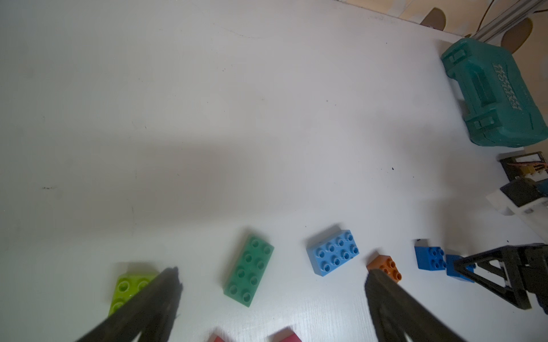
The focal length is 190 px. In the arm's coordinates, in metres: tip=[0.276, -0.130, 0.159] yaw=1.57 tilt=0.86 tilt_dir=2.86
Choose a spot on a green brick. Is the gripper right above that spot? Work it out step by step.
Green brick: at (242, 284)
Going straight down, the gripper lands at: (237, 259)
Error right in the image ≈ 0.007 m
Error up in the image ≈ -0.023 m
Image right, in the arm's axes = (cos(yaw), sin(yaw)) = (cos(1.57), sin(1.57)) = (0.001, 1.000)
Image up, in the arm's axes = (-sin(yaw), cos(yaw)) = (-1.000, 0.001)
Move = error right × image right + error up × image up = 0.007 × (0.001, 1.000) + (-0.023) × (-1.000, 0.001) = (0.023, 0.007) m
New position = tip + move = (0.276, -0.130) + (0.023, 0.007) = (0.299, -0.123) m
Length of the move = √(0.023² + 0.007²) = 0.024 m
Lined up (within 0.02 m)? 0.024 ≥ 0.02, so no
